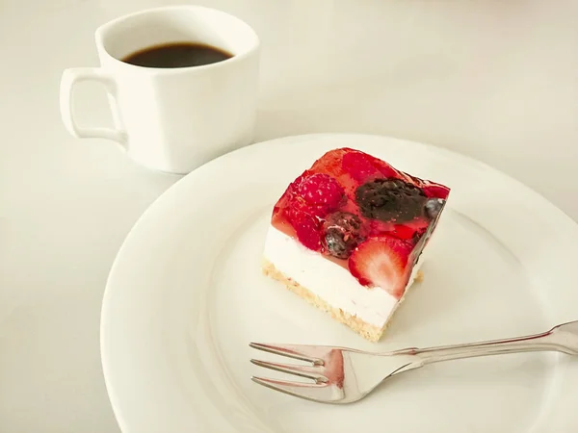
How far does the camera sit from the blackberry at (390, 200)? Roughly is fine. ~30 centimeters
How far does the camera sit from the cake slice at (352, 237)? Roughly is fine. ~29 centimeters
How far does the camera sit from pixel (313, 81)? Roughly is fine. ~45 centimeters
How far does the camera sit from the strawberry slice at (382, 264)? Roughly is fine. ~29 centimeters
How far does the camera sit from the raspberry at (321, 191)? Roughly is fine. ~30 centimeters
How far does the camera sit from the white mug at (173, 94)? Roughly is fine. ~33 centimeters
